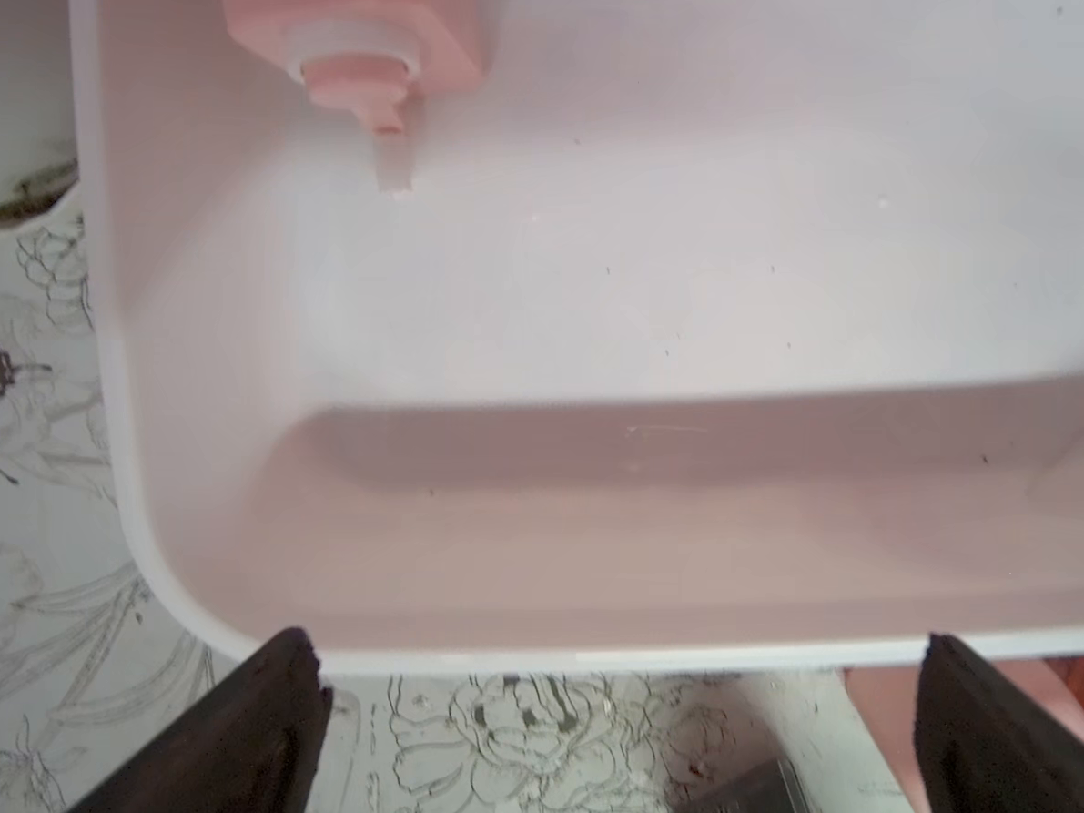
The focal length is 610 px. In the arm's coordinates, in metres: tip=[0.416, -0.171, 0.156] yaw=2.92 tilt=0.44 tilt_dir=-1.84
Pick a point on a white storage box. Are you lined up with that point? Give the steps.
White storage box: pixel (870, 307)
Going straight down, the gripper lands at: (613, 452)
Gap right in the image ≈ 0.096 m
Gap up in the image ≈ 0.051 m
Image right, in the arm's axes = (cos(yaw), sin(yaw)) = (cos(2.92), sin(2.92)) = (-0.976, 0.220)
Image up, in the arm's axes = (-sin(yaw), cos(yaw)) = (-0.220, -0.976)
Move = gap right * image right + gap up * image up = 0.096 * (-0.976, 0.220) + 0.051 * (-0.220, -0.976) = (-0.105, -0.029) m
Goal = tip + move = (0.416, -0.171) + (-0.105, -0.029) = (0.311, -0.200) m
Length of the move = sqrt((-0.105)^2 + (-0.029)^2) = 0.109 m
Lined up (within 0.02 m)? 0.109 >= 0.02, so no
